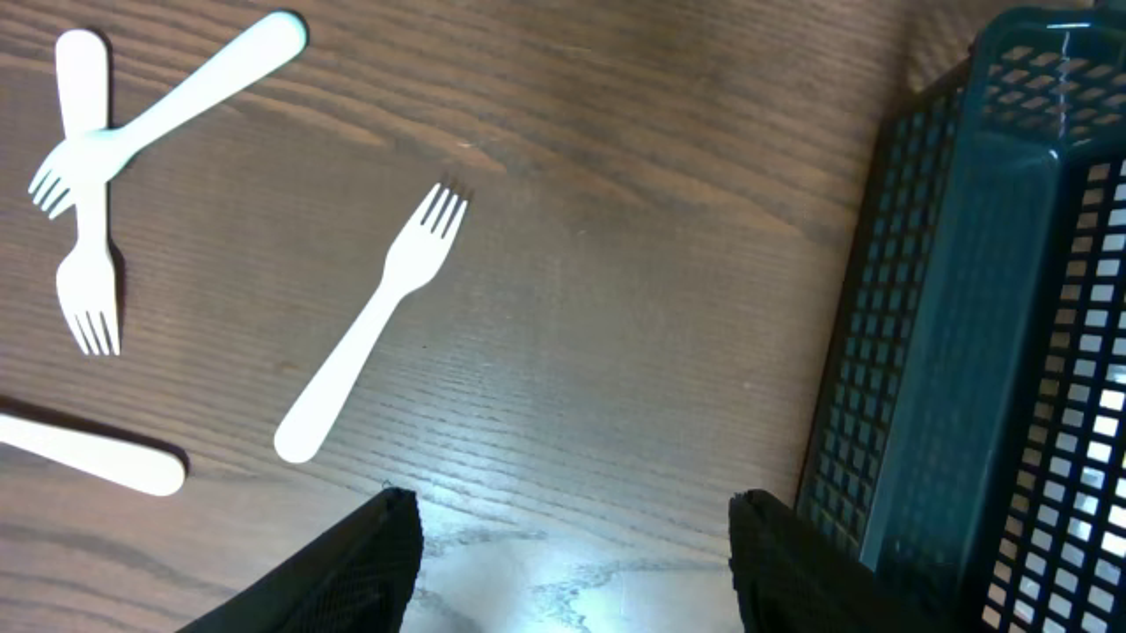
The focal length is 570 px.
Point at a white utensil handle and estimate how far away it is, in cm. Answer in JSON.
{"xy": [307, 422], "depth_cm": 29.4}
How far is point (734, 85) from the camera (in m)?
0.30
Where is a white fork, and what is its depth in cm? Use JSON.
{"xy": [419, 248], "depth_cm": 29.1}
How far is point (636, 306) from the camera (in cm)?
30.2
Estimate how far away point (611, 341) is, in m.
0.30
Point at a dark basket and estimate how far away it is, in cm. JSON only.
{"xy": [963, 491], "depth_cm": 30.8}
